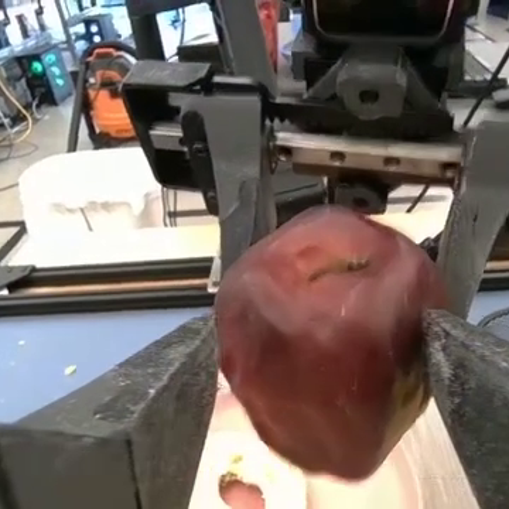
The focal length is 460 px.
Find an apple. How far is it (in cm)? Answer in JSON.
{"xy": [328, 290], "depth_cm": 10.5}
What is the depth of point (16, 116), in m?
3.74
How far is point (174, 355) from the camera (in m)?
0.08
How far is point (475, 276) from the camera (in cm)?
13.1
